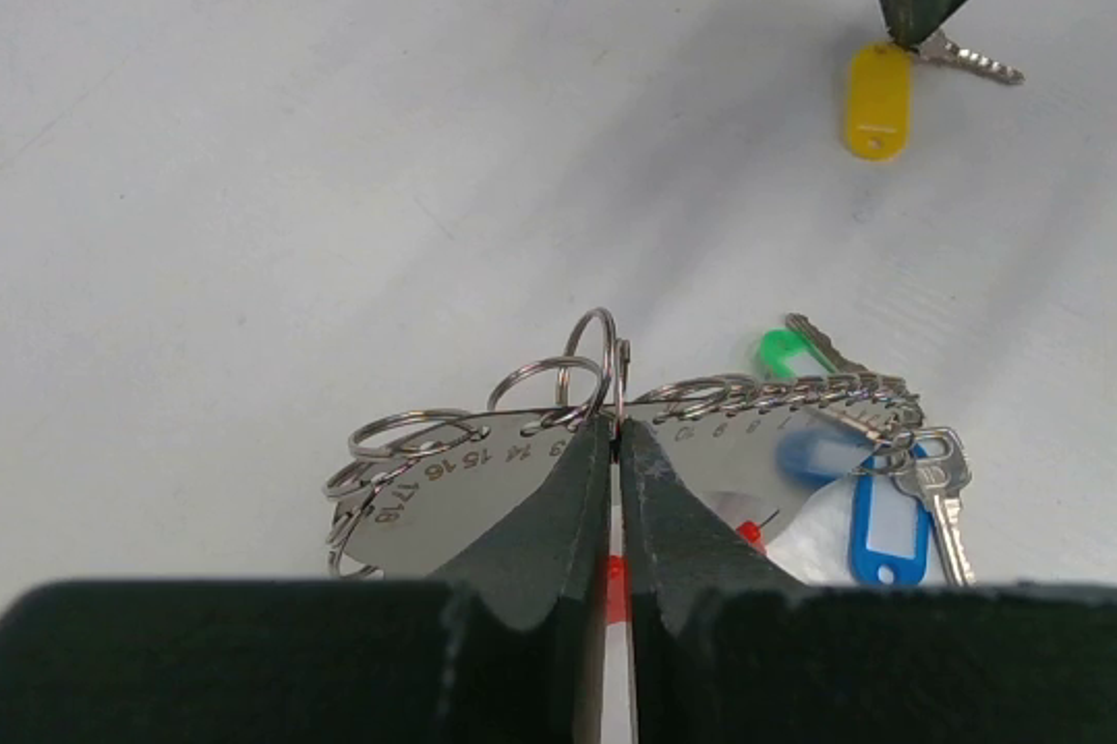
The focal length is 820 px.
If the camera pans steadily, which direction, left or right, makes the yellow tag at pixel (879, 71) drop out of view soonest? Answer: left
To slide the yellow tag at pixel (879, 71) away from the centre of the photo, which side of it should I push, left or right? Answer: left
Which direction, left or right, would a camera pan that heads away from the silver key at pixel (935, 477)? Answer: left
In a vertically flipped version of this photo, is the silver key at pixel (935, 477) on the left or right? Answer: right
